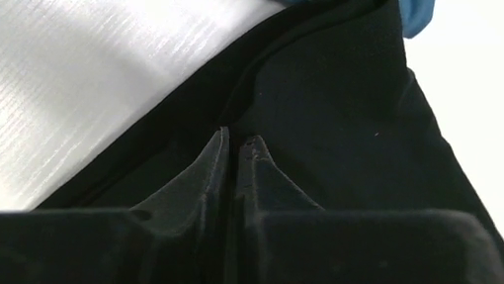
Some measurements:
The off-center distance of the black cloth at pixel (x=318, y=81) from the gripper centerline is 4 centimeters right.
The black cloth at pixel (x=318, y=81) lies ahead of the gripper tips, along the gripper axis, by 5 centimeters.
